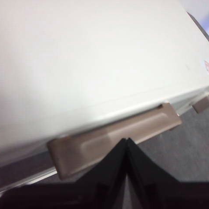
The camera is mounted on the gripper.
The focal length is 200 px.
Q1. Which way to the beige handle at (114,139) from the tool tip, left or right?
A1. left

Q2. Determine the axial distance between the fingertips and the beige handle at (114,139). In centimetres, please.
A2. 4.4 cm

